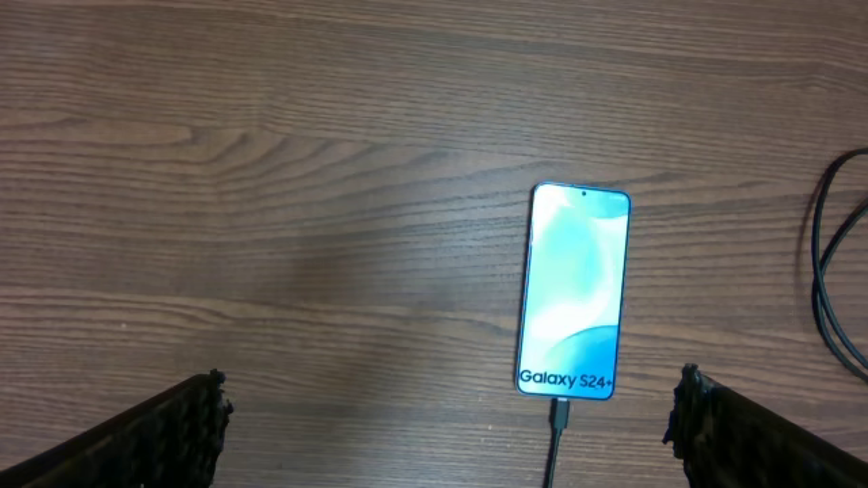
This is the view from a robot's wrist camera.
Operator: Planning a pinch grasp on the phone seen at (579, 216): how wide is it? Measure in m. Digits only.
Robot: 0.074
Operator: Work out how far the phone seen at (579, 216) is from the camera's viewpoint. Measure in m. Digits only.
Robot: 0.329
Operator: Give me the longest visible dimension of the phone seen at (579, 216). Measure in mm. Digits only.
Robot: 156
